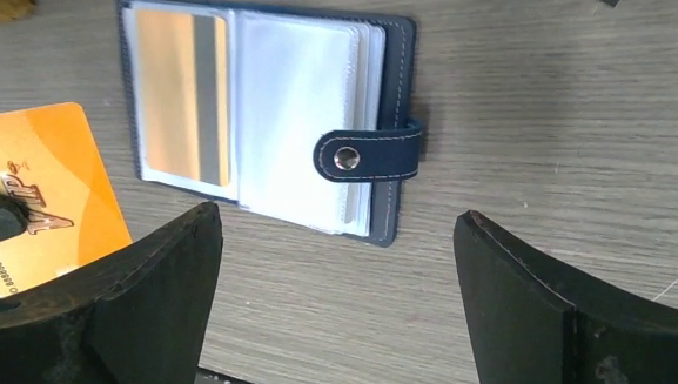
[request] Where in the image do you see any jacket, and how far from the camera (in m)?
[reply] Not in frame
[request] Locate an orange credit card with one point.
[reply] (x=24, y=188)
